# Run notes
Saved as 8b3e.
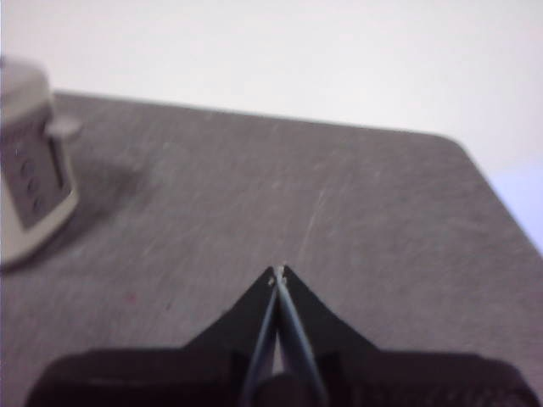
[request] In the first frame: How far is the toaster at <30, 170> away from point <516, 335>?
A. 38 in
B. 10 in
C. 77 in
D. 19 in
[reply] D
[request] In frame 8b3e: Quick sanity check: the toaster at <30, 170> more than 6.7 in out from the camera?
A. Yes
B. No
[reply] A
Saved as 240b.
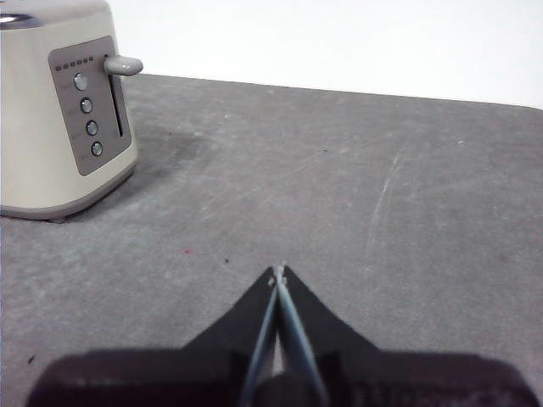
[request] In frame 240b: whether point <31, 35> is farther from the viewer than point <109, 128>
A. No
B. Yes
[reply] A
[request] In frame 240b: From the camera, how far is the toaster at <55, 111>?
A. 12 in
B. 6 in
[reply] A
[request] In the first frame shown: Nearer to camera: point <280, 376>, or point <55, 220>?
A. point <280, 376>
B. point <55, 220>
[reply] A
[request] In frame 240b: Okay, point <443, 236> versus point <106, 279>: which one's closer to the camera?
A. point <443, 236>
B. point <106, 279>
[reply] B
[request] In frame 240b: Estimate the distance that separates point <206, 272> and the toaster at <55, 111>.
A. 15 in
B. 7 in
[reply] B
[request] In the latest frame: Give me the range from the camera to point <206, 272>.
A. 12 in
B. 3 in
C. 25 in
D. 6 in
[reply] A
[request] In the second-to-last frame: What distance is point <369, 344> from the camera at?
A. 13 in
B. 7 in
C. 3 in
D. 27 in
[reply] C
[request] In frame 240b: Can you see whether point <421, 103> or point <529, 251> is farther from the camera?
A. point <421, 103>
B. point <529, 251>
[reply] A
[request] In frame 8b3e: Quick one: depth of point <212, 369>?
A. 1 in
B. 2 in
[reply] B
